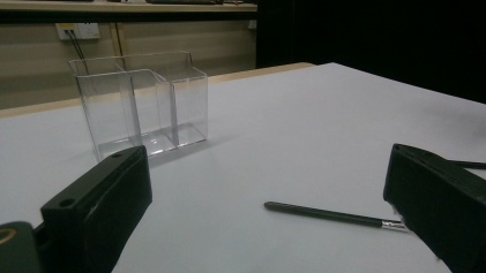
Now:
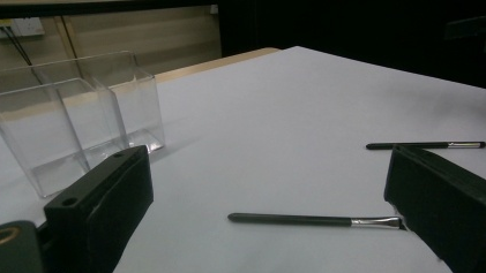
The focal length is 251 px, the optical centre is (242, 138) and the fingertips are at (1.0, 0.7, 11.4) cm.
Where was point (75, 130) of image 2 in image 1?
[138, 116]
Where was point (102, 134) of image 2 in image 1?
[152, 123]
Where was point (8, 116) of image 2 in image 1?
[93, 97]
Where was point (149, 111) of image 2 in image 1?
[198, 107]
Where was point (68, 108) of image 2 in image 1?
[136, 95]
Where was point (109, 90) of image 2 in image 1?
[170, 83]
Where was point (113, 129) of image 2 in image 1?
[164, 120]
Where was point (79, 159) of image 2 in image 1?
[135, 141]
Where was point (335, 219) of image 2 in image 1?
[366, 219]
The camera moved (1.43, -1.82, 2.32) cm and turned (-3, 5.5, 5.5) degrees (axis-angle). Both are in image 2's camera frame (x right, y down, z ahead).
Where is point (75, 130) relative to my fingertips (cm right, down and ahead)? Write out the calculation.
In image 1: (138, 116)
Lens distortion: small
With the camera's turn undone = (138, 116) rotated by (3, -5.5, -5.5) degrees = (106, 113)
Disparity in x = 106 − 75 = 31 px
Pixels from centre = 106 − 242 = -136 px
Depth = (focal length × move right − pixels from centre × move ahead) ÷ disparity = (251 × 1.43 − (-136) × 2.32) ÷ 31 = (358.93 − (-315.52)) ÷ 31 = 674.45 ÷ 31 = 21.8 cm
Right of the camera ≈ -14.7 cm
Down from the camera ≈ -0.7 cm
From the fingertips = (right, down, depth) − fingertips = (-14.7, -0.7, 21.8) − (1.0, 0.7, 11.4) = (-15.7, -1.4, 10.4) cm
Would closing now pinch that exact spot? no
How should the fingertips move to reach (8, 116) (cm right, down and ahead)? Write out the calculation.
In image 1: (93, 97)
Lens distortion: small
With the camera's turn undone = (93, 97) rotated by (3, -5.5, -5.5) degrees = (53, 97)
Disparity in x = 53 − 8 = 45 px
Pixels from centre = 53 − 242 = -189 px
Depth = (focal length × move right − pixels from centre × move ahead) ÷ disparity = (251 × 1.43 − (-189) × 2.32) ÷ 45 = (358.93 − (-438.48)) ÷ 45 = 797.41 ÷ 45 = 17.7 cm
Right of the camera ≈ -16.7 cm
Down from the camera ≈ -1.5 cm
From the fingertips = (right, down, depth) − fingertips = (-16.7, -1.5, 17.7) − (1.0, 0.7, 11.4) = (-17.7, -2.2, 6.3) cm
Would closing now pinch that exact spot? no
